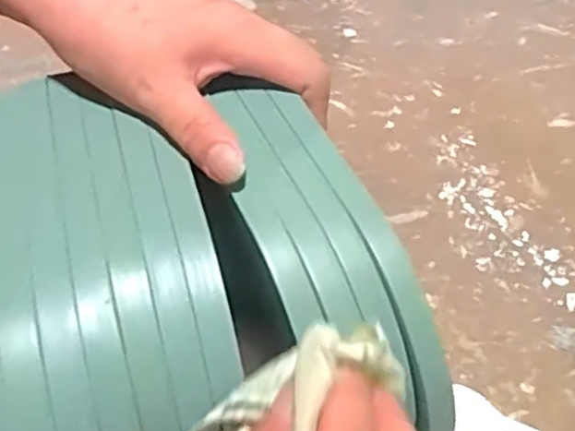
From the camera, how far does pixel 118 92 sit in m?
0.295

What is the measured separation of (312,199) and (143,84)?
83mm

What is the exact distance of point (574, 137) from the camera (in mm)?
507

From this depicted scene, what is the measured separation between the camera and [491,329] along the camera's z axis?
0.406 m

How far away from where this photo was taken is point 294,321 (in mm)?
256

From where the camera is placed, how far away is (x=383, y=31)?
1.967 ft

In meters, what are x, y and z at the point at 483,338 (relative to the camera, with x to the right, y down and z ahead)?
(0.114, 0.070, 0.401)

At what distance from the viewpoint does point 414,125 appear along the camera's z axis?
51.9 cm

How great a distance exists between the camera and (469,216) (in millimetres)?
461

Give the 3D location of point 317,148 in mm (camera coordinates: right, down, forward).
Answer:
(14, -29, 296)

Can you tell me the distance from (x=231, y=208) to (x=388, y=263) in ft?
0.211

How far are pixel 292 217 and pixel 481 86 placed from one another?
340mm

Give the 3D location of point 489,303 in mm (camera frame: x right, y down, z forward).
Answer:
(124, 52, 420)

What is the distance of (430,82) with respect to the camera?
55.5 centimetres

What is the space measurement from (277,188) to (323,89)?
2.44 inches

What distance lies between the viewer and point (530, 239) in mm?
449

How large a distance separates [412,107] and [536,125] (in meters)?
0.097
